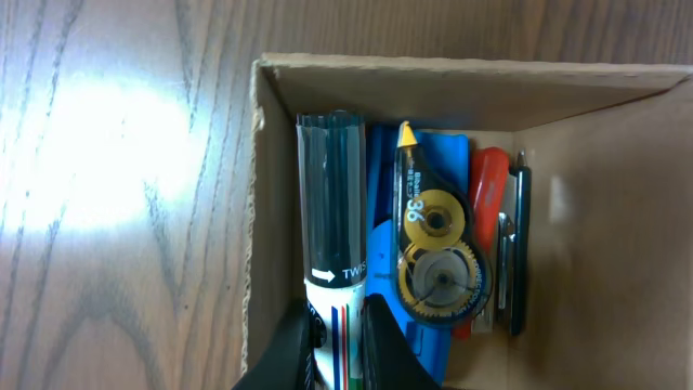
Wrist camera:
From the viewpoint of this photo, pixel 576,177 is 6.3 in away.
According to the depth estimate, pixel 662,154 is 4.7 in from the camera.
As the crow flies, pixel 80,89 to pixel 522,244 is 10.1 in.
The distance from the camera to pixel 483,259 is 6.6 in.
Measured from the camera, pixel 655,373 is 4.8 in away.
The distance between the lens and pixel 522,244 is 7.5 in.
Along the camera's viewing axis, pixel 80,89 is 7.5 in out.
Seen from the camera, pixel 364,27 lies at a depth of 7.9 in.
